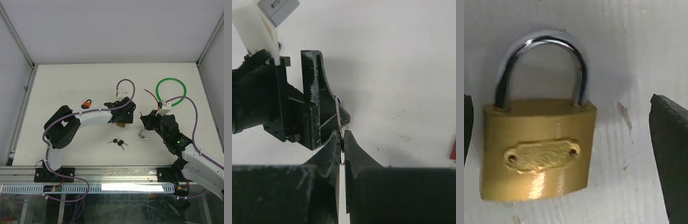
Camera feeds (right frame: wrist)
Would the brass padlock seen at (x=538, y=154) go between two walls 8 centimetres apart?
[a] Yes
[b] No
a
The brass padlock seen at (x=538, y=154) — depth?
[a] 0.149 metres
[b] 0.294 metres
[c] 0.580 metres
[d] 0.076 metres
a
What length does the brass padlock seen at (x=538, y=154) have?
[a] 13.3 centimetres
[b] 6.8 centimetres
b
